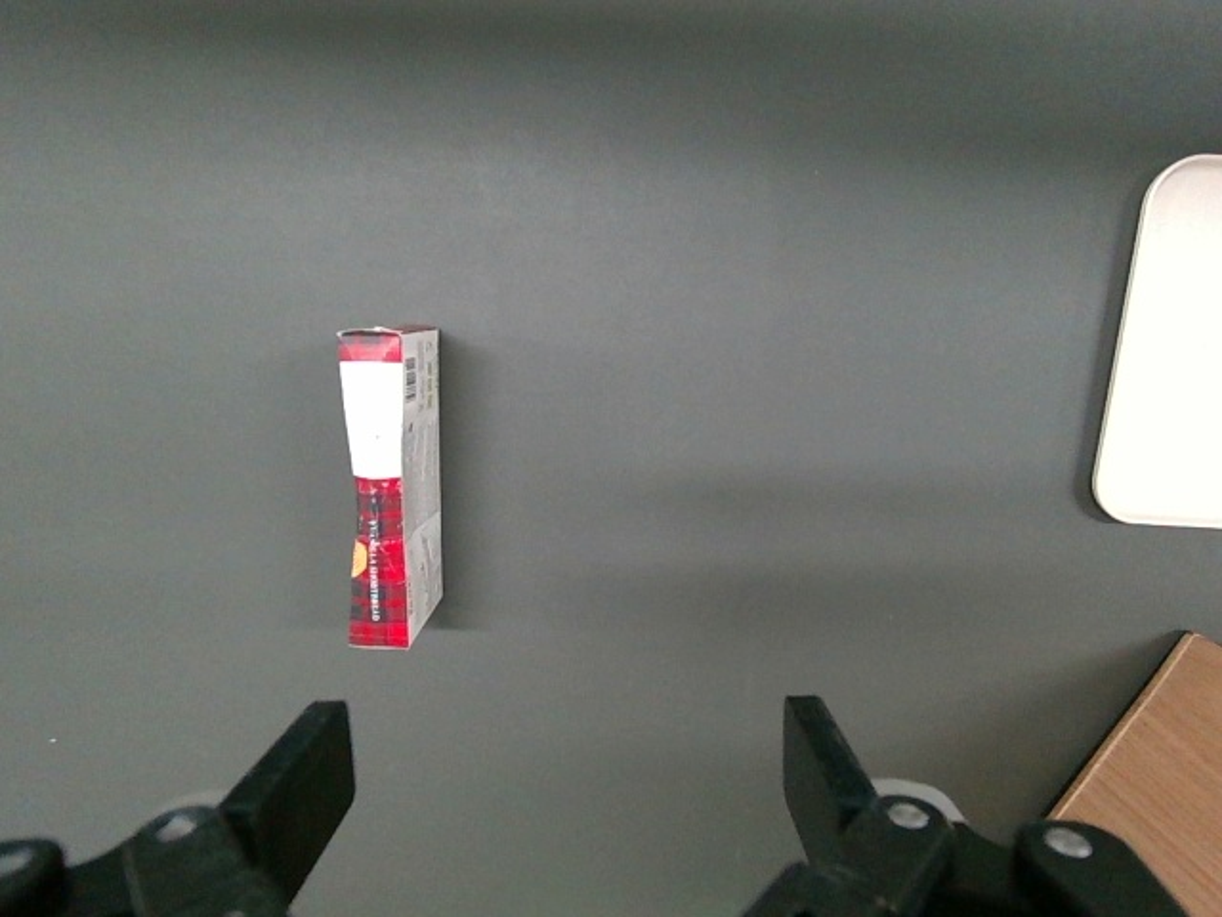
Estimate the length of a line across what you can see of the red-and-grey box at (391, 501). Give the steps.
Physical size ≈ 20.4 cm
Endpoints: (387, 327), (395, 648)
Size in the image = √((395 − 387)² + (648 − 327)²) = 321 px
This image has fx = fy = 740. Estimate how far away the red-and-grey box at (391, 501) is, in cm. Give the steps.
Distance = focal length × physical size ÷ size in the image = 740 × 20.4 ÷ 321 = 47.0 cm
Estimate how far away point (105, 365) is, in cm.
53.4
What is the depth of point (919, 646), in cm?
58.1
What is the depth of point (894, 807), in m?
0.099
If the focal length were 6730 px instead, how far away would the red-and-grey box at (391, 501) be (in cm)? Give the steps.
Distance = focal length × physical size ÷ size in the image = 6730 × 20.4 ÷ 321 = 427.7 cm
